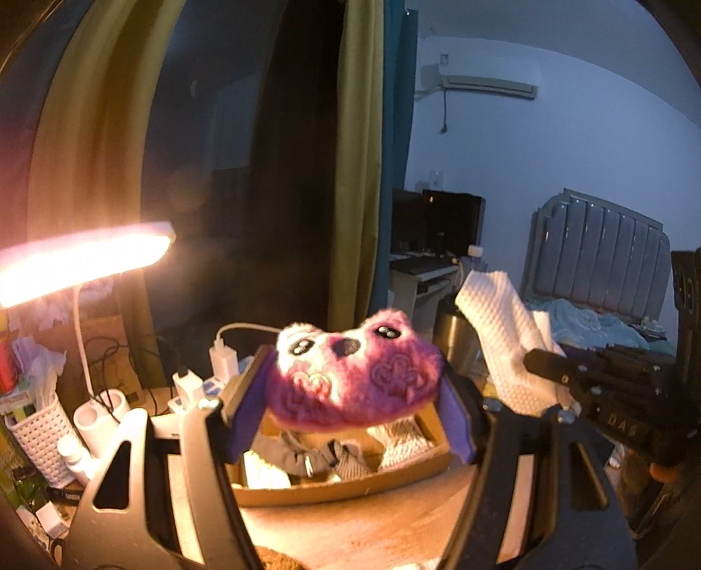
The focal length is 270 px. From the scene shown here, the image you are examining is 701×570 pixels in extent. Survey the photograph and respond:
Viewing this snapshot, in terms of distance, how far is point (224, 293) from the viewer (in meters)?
0.720

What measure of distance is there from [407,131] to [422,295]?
0.987 m

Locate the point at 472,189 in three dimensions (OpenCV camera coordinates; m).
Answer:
(0.937, -0.712, 1.789)

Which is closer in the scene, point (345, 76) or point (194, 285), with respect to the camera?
point (194, 285)

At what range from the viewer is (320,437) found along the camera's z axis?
0.320 meters

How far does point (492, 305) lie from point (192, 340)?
2.358 ft

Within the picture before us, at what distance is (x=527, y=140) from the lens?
58.61 inches

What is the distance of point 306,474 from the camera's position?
0.744 feet

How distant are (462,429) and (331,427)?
0.049 meters

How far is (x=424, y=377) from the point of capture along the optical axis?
98 millimetres

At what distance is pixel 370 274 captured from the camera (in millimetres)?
1033

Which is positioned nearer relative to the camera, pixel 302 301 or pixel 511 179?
pixel 302 301

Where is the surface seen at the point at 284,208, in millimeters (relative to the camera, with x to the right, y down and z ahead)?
(-221, -255, 878)

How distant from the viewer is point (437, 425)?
0.994ft

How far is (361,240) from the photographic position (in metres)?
0.993

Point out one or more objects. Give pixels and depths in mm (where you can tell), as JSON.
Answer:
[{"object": "lit desk lamp", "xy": [83, 259]}, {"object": "cardboard box", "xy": [351, 485], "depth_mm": 208}]

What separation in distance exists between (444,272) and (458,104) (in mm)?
1475

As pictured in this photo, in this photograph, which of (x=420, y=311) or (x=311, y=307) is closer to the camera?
(x=311, y=307)
